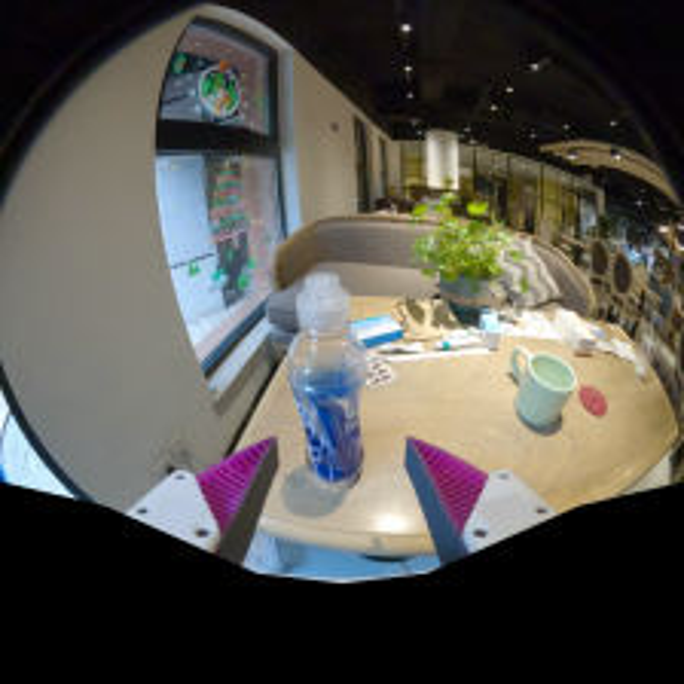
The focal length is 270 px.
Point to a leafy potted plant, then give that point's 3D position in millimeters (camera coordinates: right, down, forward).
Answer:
[468,254], at (283, -194, 536)

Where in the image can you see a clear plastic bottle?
(325, 392)

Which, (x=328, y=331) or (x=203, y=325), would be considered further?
(x=203, y=325)

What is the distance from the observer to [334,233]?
5.145 feet

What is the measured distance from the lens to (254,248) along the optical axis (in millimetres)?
1498

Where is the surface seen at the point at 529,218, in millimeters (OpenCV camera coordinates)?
(4553, -2990, 4772)

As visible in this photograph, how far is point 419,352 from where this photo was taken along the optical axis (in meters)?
0.519

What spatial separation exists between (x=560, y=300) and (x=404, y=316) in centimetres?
132.5

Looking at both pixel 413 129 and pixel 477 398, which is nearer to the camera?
pixel 477 398

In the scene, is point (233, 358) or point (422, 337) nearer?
point (422, 337)

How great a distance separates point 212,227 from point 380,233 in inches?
37.50

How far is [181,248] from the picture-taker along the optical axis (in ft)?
3.031

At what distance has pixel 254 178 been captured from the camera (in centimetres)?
133.8

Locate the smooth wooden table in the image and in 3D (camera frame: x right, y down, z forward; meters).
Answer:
(459, 413), at (0.181, 0.114, 0.379)

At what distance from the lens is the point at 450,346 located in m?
0.518

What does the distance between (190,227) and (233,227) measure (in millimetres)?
335

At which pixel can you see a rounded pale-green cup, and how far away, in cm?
(545, 386), 29.9 cm

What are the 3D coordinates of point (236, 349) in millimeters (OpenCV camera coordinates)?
(-563, 48, 1327)

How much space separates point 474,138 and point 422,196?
2553 mm

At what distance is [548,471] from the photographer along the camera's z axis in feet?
0.832

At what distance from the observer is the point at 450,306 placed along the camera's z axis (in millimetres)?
616
